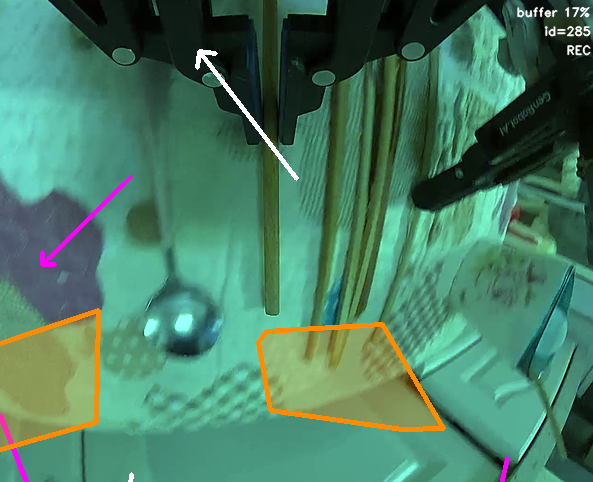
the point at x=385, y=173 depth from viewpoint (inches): 6
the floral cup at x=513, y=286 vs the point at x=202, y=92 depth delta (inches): 4
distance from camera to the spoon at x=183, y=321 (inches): 5
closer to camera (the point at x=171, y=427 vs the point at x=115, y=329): point at x=115, y=329
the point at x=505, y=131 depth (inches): 4
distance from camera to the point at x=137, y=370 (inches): 6
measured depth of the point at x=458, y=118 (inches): 7
